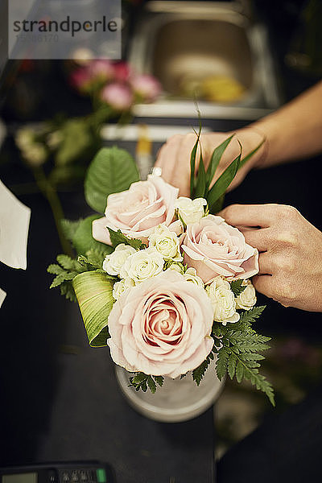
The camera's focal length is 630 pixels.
how far away is the floral arrangement from the camera in this shot
[inches] -> 16.7
what is distance of the white vase to the camera
[inches] -> 21.3
From this vantage point, how far off is the large pink rose at (161,326)? [inches] -> 16.6
Next, the distance between the floral arrangement at (164,275) and the large pink rose at (161,326). [inches] -> 1.3
